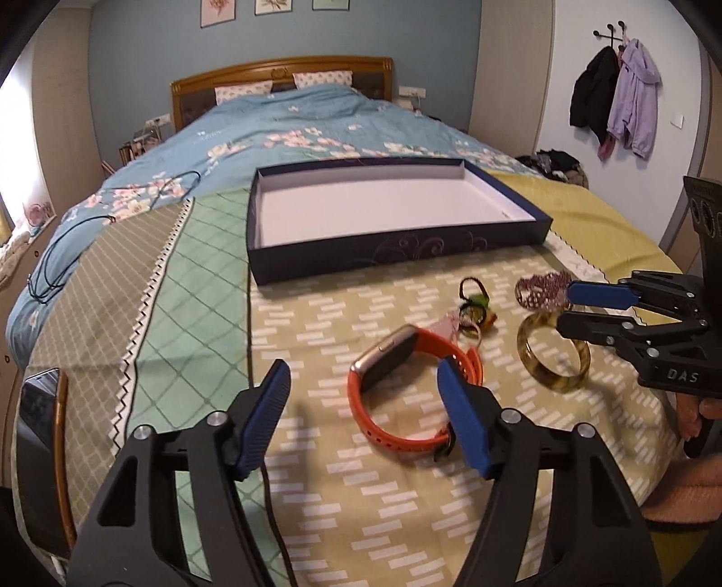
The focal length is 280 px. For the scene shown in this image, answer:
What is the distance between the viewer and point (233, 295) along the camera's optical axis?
0.187 m

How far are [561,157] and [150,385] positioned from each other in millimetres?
2036

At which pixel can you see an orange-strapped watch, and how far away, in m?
(397, 389), 0.142 m

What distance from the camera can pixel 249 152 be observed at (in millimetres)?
582

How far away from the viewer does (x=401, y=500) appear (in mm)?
98

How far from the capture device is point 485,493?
3.83 inches

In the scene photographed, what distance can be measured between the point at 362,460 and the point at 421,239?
0.161 meters

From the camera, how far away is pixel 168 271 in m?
0.204

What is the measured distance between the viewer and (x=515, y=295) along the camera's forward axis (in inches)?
7.87

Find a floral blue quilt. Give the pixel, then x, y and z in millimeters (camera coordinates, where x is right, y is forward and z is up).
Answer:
[293,131], at (-228, 779, 521)

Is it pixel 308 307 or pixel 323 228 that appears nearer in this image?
pixel 308 307

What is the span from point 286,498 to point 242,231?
23.2cm

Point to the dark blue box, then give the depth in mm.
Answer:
(289, 266), 193 mm

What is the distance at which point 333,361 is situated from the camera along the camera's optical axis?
0.502 ft

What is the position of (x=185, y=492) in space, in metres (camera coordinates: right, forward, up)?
(-0.086, 0.085, -0.097)

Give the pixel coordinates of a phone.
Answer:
(40,406)

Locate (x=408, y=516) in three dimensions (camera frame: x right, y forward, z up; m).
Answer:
(0.020, 0.092, -0.100)

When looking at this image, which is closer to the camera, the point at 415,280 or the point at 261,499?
the point at 261,499

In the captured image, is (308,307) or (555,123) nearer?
(308,307)

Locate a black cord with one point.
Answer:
[58,252]

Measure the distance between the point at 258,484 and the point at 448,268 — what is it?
0.201 metres

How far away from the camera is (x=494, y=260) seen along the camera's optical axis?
235 mm
